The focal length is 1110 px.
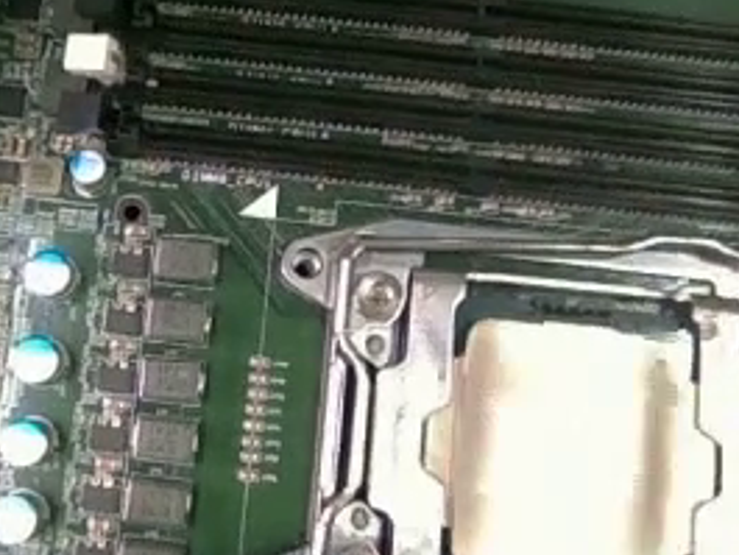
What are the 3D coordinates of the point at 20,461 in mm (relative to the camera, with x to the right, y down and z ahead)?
(-59, 31, 183)

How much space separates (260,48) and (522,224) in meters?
0.058

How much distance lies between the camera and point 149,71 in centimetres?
19.5

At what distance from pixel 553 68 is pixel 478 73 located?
1.4 cm

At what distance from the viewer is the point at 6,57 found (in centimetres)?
19.9

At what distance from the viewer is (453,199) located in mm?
205

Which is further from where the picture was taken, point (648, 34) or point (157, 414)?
point (648, 34)

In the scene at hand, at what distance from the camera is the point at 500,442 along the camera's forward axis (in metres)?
0.194

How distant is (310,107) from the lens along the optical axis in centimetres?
20.3

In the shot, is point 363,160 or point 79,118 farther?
point 363,160

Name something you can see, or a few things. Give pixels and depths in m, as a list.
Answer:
- cpu (573, 447): 0.195 m
- green motherboard (207, 461): 0.194 m

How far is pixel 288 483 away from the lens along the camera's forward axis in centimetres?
19.6

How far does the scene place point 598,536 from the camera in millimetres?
194

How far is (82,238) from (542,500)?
92mm

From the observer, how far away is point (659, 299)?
0.203 metres

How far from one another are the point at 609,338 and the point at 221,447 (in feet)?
0.229

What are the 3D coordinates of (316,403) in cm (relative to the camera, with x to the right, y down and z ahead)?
(-1.0, 2.2, 19.8)
